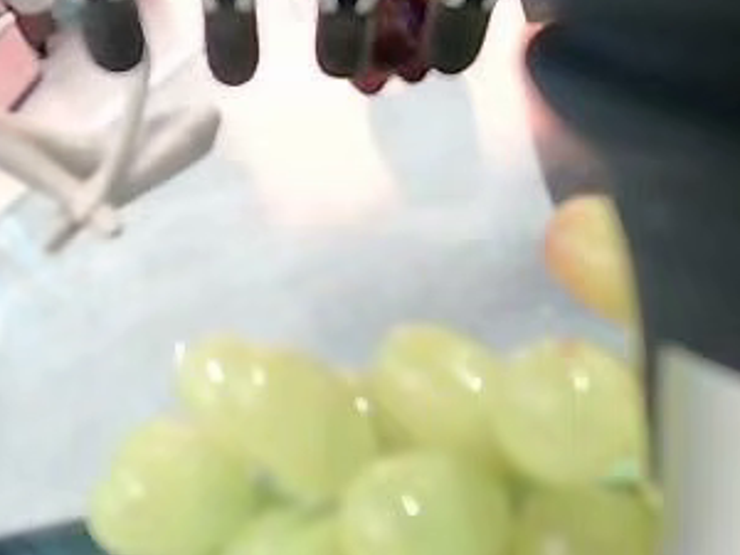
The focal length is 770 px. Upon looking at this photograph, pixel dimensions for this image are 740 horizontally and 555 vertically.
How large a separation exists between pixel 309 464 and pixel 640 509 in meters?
0.052

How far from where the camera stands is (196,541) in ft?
0.452

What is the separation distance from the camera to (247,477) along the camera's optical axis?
0.451 ft

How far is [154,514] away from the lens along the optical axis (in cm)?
13.7

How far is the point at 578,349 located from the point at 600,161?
73 millimetres

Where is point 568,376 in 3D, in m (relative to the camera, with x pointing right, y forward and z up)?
(0.030, 0.122, -0.015)

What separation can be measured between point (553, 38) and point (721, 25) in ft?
0.042

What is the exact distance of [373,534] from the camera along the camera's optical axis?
12.0 cm

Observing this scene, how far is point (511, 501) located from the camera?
0.418ft

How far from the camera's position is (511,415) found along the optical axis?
124 millimetres

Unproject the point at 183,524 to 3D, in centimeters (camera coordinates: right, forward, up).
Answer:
(-3.4, 13.7, -4.4)

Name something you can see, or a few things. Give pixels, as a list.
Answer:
- grapes [368,531]

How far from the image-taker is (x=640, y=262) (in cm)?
6.1

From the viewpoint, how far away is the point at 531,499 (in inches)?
5.03

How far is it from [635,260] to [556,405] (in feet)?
0.208
